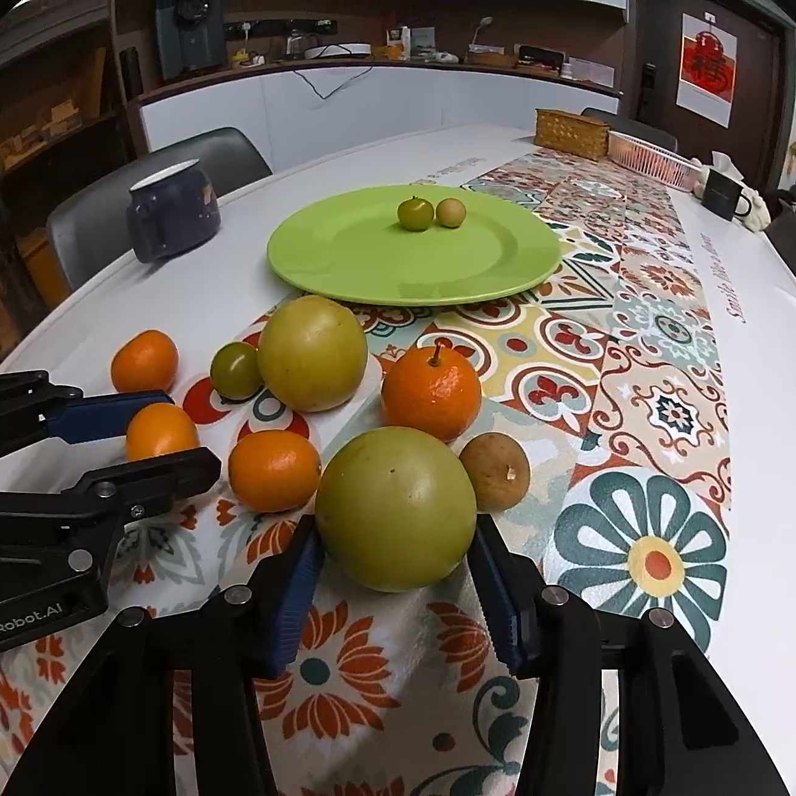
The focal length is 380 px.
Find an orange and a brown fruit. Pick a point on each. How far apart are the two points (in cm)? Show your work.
Orange: pixel (161, 432), depth ≈ 12.1 cm
Brown fruit: pixel (495, 472), depth ≈ 12.6 cm
Offset across the image ≈ 12.2 cm
Depth offset = 12.6 - 12.1 = 0.5 cm
Distance = sqrt(offset across the image^2 + depth offset^2) = sqrt(12.2^2 + 0.5^2) = 12.2 cm
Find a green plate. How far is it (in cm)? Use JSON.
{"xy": [415, 270], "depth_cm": 24.3}
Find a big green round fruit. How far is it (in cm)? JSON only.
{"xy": [397, 515], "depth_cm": 8.8}
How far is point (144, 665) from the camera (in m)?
0.049
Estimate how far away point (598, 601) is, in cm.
11.4
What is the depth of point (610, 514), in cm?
13.6
